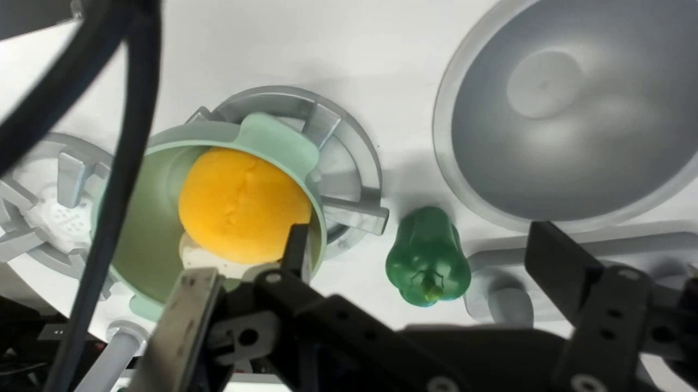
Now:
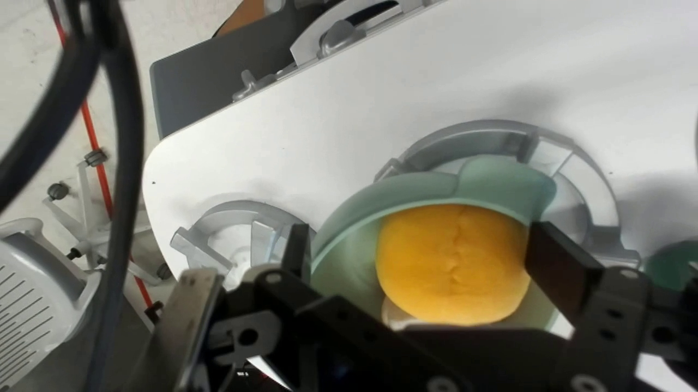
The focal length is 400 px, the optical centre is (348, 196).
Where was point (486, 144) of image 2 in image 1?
[283, 107]
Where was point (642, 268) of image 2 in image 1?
[394, 224]
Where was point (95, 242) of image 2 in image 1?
out of view
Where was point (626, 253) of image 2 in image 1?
[380, 210]
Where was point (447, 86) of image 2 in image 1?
[256, 50]
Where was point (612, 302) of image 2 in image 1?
on the gripper
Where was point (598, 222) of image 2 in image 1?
[365, 184]
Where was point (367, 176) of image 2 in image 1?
[185, 123]
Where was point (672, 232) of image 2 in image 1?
[418, 199]
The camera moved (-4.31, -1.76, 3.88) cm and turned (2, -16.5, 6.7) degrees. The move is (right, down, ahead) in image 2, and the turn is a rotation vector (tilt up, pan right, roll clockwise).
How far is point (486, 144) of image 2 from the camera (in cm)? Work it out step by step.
Match in image 1: (283, 107)
Lens distortion: small
Corrected for the turn = (283, 107) rotated by (-2, 16.5, -6.7) degrees = (390, 124)
Disparity in x = 390 - 486 = -96 px
Pixels from centre = 390 - 348 = 42 px
Depth = (focal length * move right - pixels from centre * move ahead) / disparity = (400 * (-4.31) - 42 * 3.88) / (-96) = (-1724 - 162.96) / (-96) = -1886.96 / (-96) = 19.7 cm
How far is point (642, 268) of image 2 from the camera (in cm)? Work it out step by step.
Match in image 1: (394, 224)
Lens distortion: small
Corrected for the turn = (394, 224) rotated by (-2, 16.5, -6.7) degrees = (523, 228)
Disparity in x = 523 - 642 = -119 px
Pixels from centre = 523 - 348 = 175 px
Depth = (focal length * move right - pixels from centre * move ahead) / disparity = (400 * (-4.31) - 175 * 3.88) / (-119) = (-1724 - 679) / (-119) = -2403 / (-119) = 20.2 cm
